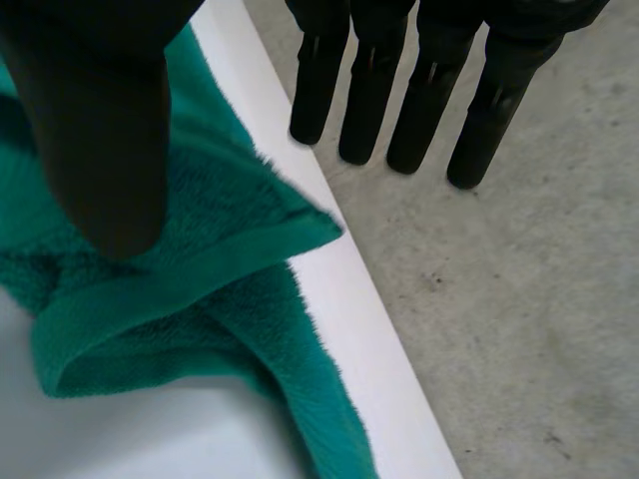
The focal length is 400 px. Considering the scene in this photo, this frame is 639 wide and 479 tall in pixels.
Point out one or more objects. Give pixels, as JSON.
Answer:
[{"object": "green cloth", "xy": [200, 259]}]

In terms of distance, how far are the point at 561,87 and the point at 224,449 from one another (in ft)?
1.690

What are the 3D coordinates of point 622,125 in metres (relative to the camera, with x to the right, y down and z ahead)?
(0.334, -0.121, 0.424)

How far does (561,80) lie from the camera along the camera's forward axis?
1.511 ft

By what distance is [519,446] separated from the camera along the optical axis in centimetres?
42.4

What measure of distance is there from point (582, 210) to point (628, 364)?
0.540 ft

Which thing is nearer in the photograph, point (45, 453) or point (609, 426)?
point (45, 453)

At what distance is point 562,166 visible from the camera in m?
0.447

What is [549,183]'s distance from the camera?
0.451 meters

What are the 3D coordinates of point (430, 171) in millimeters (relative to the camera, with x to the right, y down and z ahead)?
(152, -86, 521)

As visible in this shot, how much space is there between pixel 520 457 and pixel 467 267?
213 millimetres

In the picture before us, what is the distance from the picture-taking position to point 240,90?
1.642ft

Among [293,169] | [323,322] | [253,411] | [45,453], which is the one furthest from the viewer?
[293,169]

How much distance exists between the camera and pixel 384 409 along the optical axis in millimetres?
375

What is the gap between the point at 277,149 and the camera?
1.635ft

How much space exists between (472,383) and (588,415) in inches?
4.45

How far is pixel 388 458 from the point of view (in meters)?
0.332

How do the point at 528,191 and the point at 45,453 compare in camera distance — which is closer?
the point at 45,453
